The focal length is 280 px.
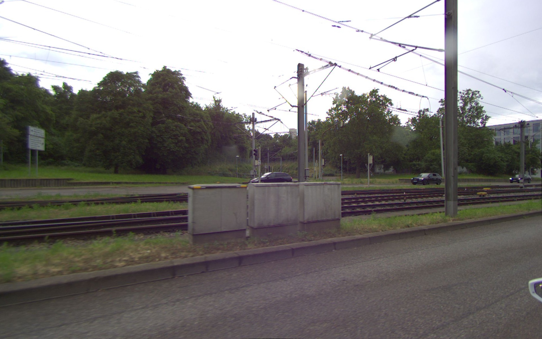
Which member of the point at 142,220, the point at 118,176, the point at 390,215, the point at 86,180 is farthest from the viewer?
the point at 118,176

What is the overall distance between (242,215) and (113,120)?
31100 mm

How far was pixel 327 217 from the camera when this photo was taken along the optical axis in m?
6.62

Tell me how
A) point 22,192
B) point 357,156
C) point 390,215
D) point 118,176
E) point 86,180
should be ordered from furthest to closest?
1. point 357,156
2. point 118,176
3. point 86,180
4. point 22,192
5. point 390,215

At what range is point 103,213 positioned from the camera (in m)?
9.43

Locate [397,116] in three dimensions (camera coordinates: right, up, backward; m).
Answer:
(22.82, 9.62, -50.99)

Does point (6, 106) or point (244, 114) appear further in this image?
point (244, 114)

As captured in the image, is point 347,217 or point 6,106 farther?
point 6,106

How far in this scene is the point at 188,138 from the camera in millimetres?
37378

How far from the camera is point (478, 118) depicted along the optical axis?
205 ft

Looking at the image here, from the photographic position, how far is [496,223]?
327 inches

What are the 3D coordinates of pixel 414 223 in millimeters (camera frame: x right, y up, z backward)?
(3745, -1306, -7364)

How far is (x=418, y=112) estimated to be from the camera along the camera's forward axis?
64.3 m

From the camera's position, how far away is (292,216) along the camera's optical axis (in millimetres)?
6081

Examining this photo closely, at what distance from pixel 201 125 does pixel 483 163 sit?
184 ft

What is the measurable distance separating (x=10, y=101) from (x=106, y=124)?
65.5 ft

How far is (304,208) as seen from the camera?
625cm

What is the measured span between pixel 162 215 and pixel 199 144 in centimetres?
3201

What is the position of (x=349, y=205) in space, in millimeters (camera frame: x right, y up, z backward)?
(3441, -1455, -12476)

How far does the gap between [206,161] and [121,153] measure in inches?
922

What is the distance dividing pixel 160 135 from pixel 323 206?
107ft

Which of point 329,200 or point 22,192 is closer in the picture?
point 329,200

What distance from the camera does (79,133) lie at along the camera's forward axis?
98.8 feet
